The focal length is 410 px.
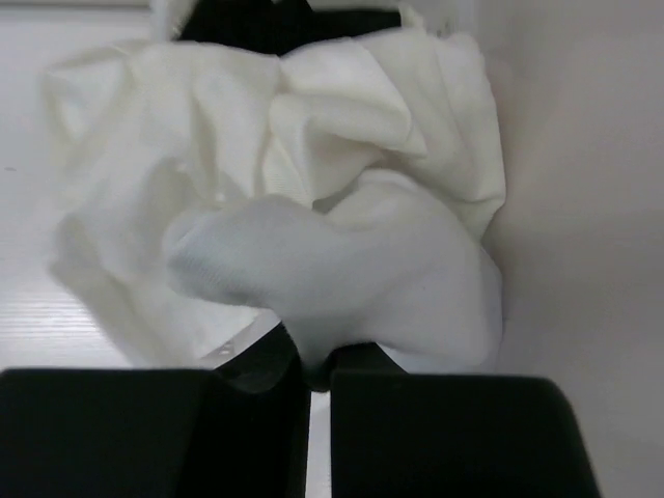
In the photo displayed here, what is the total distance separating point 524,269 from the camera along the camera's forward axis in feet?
0.95

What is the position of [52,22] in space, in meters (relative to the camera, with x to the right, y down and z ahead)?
(-0.316, -0.245, 0.441)

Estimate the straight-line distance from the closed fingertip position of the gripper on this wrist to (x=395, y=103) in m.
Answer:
0.14

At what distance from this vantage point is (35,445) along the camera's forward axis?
30 mm

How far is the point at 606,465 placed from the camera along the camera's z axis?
215mm

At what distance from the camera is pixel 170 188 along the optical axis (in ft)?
0.82

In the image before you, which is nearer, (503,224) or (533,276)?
(533,276)

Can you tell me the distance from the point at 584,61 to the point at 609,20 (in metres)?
0.02

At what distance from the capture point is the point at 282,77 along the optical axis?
0.24m

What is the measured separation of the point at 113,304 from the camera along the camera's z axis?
274mm

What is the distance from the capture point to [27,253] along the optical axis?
402mm

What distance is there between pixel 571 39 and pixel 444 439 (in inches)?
10.74

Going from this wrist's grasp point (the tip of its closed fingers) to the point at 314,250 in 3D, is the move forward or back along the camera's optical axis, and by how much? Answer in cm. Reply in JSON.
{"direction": "back", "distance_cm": 4.0}

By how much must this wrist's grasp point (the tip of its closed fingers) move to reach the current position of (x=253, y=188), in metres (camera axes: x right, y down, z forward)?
(-0.044, -0.052, 0.084)

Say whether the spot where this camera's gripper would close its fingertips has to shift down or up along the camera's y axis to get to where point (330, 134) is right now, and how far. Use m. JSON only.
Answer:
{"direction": "up", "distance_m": 0.081}

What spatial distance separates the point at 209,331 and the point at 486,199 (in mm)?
224

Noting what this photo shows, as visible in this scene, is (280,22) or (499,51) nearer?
(499,51)

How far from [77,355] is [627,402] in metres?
0.45

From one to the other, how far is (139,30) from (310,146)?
36.3 centimetres

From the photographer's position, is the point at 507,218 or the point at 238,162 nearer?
the point at 238,162

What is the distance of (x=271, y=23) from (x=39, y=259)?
32.2cm

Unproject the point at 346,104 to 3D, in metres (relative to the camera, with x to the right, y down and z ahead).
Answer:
(0.003, -0.079, 0.227)

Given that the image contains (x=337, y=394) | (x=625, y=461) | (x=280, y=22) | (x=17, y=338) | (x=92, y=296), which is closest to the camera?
(x=337, y=394)

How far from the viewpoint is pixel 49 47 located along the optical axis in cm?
43.4

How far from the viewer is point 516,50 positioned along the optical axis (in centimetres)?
29.0

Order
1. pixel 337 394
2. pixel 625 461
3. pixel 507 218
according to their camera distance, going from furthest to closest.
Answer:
1. pixel 507 218
2. pixel 625 461
3. pixel 337 394

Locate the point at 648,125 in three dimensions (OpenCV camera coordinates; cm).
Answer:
(14.0, -5.5, 18.4)
